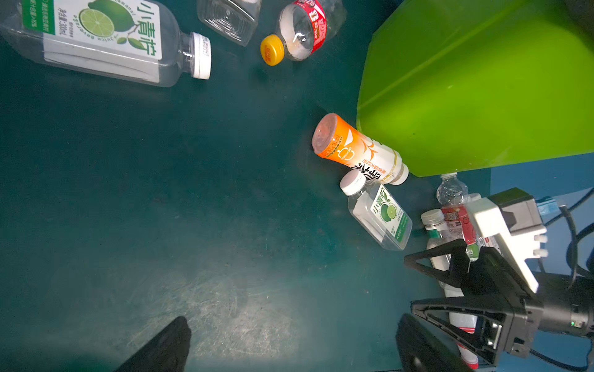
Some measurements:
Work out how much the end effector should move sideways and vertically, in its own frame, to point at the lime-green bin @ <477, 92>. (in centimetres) The sideways and vertical offset from the gripper's axis to the lime-green bin @ <477, 92> is 22.5 centimetres to the right and 8.5 centimetres up.
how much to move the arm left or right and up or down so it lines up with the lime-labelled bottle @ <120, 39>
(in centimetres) Move 15.3 centimetres to the left and 12.6 centimetres up.
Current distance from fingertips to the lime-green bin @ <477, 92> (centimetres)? The fingertips are 32.3 centimetres from the lime-green bin.
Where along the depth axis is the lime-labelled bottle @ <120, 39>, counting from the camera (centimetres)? Its depth is about 18.8 centimetres.
